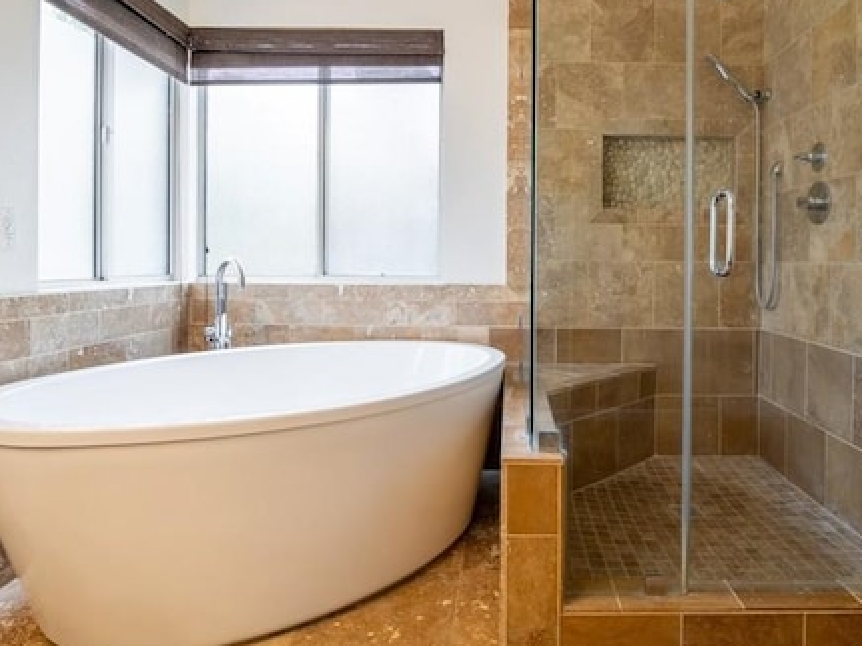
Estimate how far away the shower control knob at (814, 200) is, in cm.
204.5
